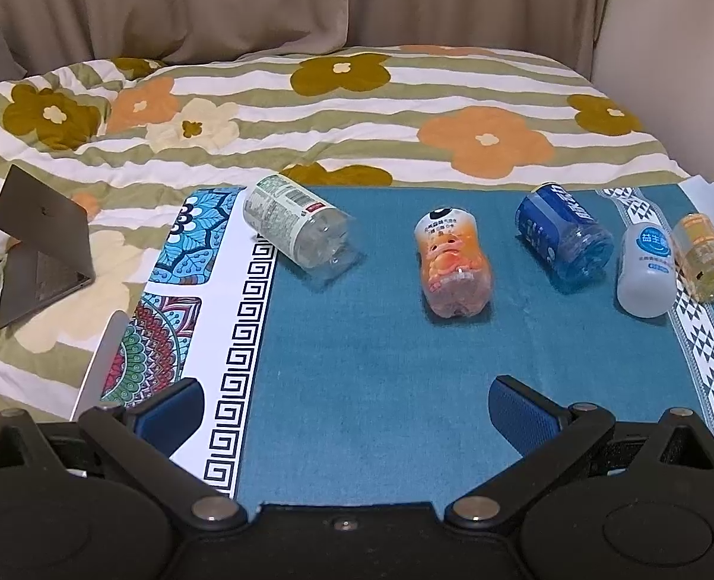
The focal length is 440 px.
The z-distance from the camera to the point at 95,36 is 45.9 inches.
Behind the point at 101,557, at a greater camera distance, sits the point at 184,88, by 41.1 inches.
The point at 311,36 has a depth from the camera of 48.7 inches.
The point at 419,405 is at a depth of 12.8 inches.
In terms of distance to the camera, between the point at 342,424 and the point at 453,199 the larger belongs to the point at 453,199.
